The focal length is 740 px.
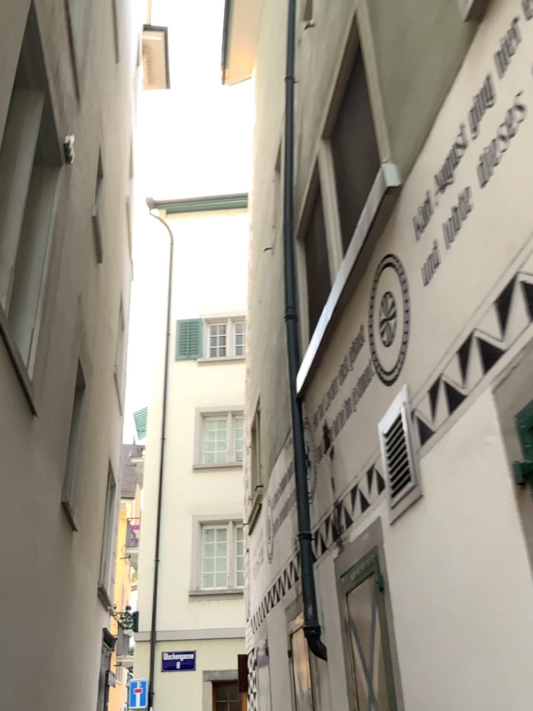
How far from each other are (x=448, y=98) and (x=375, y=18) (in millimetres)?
1159

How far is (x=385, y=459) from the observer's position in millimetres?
3905

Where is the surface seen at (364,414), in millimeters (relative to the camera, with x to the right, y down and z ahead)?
(583, 346, 4409)

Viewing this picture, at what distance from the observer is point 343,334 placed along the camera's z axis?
4.92 meters

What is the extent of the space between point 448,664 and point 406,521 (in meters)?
0.76

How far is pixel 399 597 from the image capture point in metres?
3.74

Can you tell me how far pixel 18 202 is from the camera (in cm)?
473

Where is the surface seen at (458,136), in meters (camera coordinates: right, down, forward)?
(0.79, -0.90, 3.01)

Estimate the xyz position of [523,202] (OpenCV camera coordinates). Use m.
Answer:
(0.84, -0.50, 2.40)

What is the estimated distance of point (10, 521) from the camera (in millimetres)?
4564

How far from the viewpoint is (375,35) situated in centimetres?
395

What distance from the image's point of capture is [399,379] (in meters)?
3.78

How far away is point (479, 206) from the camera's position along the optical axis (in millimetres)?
2785

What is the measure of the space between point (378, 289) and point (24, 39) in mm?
2510

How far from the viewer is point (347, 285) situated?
4815mm
